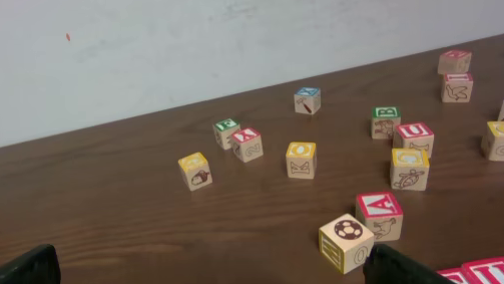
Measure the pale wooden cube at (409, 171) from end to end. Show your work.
Physical size ≈ 4.0 cm
Edge pixels: (408, 189), (411, 149)
Apparent size = √((411 − 408)² + (189 − 149)²) = 40 px
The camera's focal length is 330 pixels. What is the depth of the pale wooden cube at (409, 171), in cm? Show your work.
Distance = focal length × physical size ÷ apparent size = 330 × 4.0 ÷ 40 = 33.0 cm
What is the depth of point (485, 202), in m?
0.29
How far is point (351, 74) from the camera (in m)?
0.58
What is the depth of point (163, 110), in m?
0.63
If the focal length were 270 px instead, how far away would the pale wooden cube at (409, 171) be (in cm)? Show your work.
Distance = focal length × physical size ÷ apparent size = 270 × 4.0 ÷ 40 = 27.0 cm
